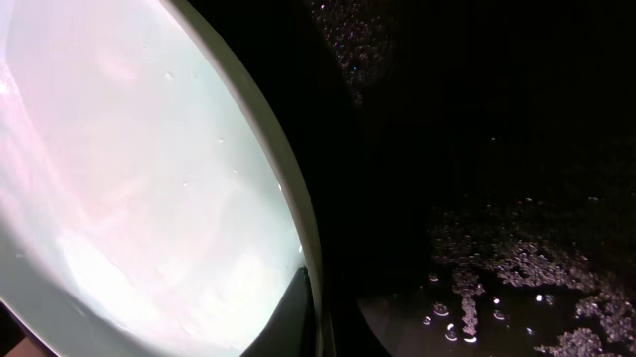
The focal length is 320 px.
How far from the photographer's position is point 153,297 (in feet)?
0.473

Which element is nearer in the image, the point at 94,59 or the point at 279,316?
the point at 279,316

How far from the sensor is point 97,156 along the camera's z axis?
0.407 feet

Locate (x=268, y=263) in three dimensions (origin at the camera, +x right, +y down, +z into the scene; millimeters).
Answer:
(-15, 28, 106)

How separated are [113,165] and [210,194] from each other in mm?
46

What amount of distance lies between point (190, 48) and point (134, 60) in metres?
0.023

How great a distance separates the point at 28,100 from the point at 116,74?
0.197 ft

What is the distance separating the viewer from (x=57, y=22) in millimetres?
105

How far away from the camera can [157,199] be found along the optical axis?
0.120 metres

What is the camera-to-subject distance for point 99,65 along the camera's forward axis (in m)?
0.103

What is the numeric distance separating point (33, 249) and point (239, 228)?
131mm

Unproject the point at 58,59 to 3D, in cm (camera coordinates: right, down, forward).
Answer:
(-9.0, -4.1, 11.1)

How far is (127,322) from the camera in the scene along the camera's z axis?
0.157 m

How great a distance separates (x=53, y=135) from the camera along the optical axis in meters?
0.132

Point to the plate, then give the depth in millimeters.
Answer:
[149, 178], 117 millimeters

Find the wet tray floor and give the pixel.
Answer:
(477, 198)

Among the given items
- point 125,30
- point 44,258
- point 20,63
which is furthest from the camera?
point 44,258

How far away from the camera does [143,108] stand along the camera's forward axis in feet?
0.338
